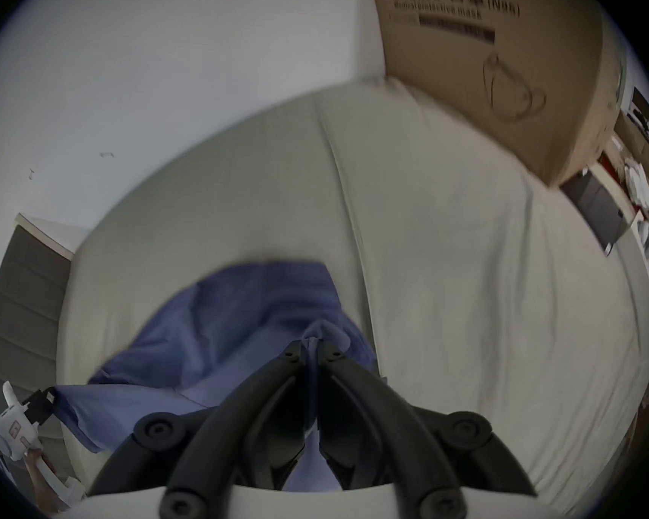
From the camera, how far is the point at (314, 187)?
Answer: roughly 0.293 metres
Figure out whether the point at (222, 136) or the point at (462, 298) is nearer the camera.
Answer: the point at (462, 298)
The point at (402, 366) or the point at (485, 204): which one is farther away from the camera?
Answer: the point at (485, 204)
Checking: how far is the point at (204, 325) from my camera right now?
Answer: roughly 0.233 metres
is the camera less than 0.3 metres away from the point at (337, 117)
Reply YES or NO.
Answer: NO
